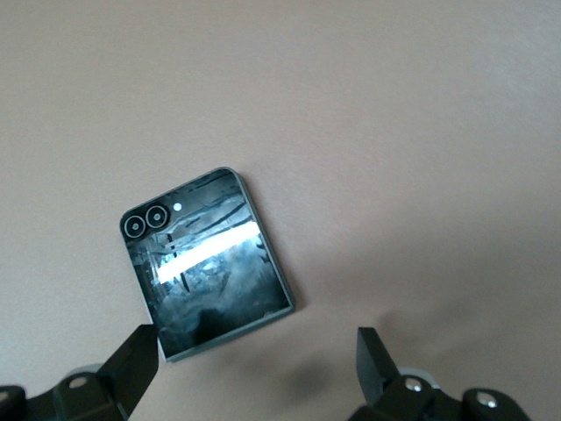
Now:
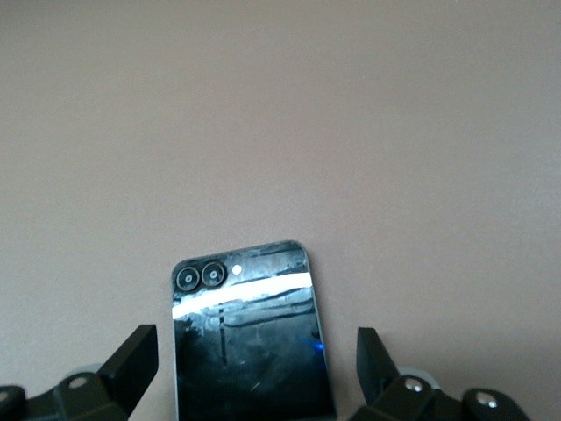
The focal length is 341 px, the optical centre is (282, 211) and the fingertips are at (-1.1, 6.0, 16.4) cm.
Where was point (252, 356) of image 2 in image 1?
[209, 278]
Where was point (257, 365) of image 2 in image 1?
[215, 284]
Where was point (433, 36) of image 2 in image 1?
out of view
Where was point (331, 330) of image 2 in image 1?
[278, 239]
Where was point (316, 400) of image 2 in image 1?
[273, 300]
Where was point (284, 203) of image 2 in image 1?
[210, 134]
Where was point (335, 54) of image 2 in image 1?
out of view
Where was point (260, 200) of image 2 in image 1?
[187, 136]
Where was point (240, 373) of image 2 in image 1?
[203, 295]
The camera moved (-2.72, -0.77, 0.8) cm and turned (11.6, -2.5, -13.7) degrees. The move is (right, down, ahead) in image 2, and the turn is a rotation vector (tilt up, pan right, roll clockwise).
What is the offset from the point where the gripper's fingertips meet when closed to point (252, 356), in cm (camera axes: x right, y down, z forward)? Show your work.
Match in image 1: (209, 278)
Lens distortion: small
Corrected for the turn = (209, 278) rotated by (-11.6, 2.5, 13.7) degrees = (198, 333)
Parallax in x = 198 - 252 = -54 px
Pixels from centre = 198 - 282 = -84 px
Depth = (focal length * move right - pixels from centre * move ahead) / parallax = (341 * (-2.72) - (-84) * 0.8) / (-54) = (-927.52 - (-67.2)) / (-54) = -860.32 / (-54) = 15.9 cm
Right of the camera = (x - centre x) * depth / focal length = (252 - 282) * 15.9 / 341 = -1.4 cm
Down from the camera = (y - centre y) * depth / focal length = (356 - 211) * 15.9 / 341 = 6.8 cm
From the fingertips = (right, down, depth) - fingertips = (-1.4, 6.8, 15.9) - (-1.1, 6.0, 16.4) = (-0.3, 0.8, -0.5) cm
Between the fingers? yes
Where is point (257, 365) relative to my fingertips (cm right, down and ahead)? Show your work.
Match in image 1: (215, 284)
Lens distortion: small
Corrected for the turn = (215, 284) rotated by (-11.6, 2.5, 13.7) degrees = (202, 341)
Parallax in x = 202 - 257 = -55 px
Pixels from centre = 202 - 282 = -80 px
Depth = (focal length * move right - pixels from centre * move ahead) / parallax = (341 * (-2.72) - (-80) * 0.8) / (-55) = (-927.52 - (-64)) / (-55) = -863.52 / (-55) = 15.7 cm
Right of the camera = (x - centre x) * depth / focal length = (257 - 282) * 15.7 / 341 = -1.2 cm
Down from the camera = (y - centre y) * depth / focal length = (365 - 211) * 15.7 / 341 = 7.1 cm
From the fingertips = (right, down, depth) - fingertips = (-1.2, 7.1, 15.7) - (-1.1, 6.0, 16.4) = (-0.1, 1.1, -0.7) cm
Between the fingers? maybe
